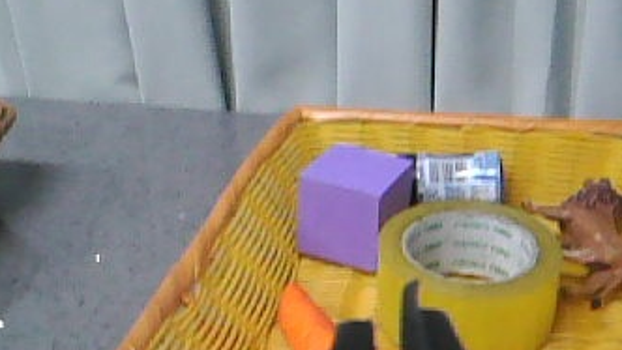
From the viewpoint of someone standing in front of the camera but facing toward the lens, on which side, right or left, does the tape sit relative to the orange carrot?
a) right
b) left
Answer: b) left
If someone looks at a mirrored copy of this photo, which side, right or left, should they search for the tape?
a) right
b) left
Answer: b) left
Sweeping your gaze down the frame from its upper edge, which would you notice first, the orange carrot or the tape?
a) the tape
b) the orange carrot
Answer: a) the tape
